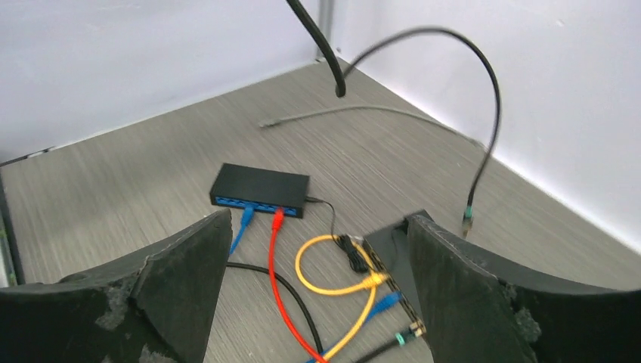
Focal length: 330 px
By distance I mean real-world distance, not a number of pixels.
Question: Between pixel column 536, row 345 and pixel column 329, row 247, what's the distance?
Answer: 0.402 m

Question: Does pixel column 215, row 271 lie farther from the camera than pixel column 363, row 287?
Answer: no

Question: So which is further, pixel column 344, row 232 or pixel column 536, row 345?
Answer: pixel column 344, row 232

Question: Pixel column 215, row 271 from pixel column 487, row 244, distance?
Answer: 0.456 m

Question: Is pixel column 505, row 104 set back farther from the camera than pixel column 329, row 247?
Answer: yes

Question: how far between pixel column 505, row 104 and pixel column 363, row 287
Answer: 0.413 m

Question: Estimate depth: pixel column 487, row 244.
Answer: 0.480 m

